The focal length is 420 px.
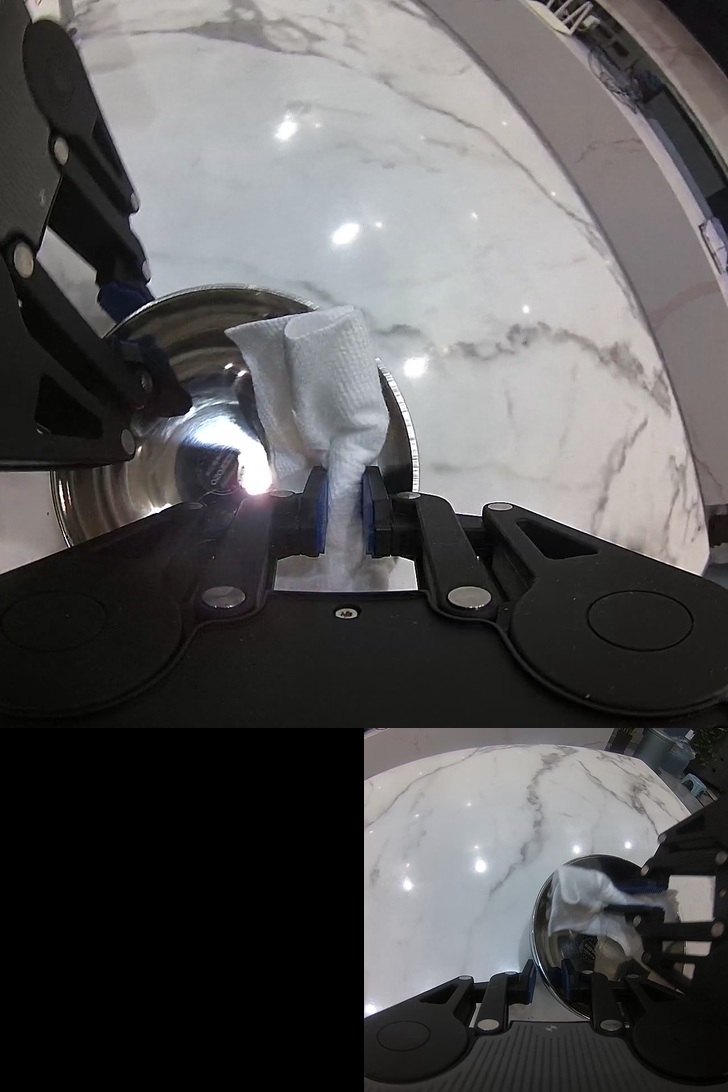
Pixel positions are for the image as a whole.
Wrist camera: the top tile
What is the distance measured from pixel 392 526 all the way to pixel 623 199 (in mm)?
591

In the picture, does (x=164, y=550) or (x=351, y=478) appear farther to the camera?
(x=351, y=478)

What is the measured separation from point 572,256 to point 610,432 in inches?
4.79

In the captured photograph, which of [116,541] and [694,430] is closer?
[116,541]

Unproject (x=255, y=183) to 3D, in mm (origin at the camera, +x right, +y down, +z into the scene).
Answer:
(-49, -83, 176)

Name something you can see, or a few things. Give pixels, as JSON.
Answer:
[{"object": "paler grey border strip", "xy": [590, 145]}]

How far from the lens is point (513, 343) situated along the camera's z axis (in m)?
0.214

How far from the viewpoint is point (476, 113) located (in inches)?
10.42

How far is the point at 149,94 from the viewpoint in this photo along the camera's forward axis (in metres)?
0.165

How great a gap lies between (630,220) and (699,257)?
0.384 feet

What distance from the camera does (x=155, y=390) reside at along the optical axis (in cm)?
12.0

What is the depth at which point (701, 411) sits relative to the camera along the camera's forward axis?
1.567ft

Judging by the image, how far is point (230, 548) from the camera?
0.067 metres

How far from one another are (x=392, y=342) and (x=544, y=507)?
0.390ft

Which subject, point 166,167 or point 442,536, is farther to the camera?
point 166,167

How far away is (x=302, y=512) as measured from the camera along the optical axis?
100 millimetres

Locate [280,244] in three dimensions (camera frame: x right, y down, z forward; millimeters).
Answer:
(-36, -52, 174)

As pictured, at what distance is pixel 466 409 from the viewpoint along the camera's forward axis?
191 millimetres
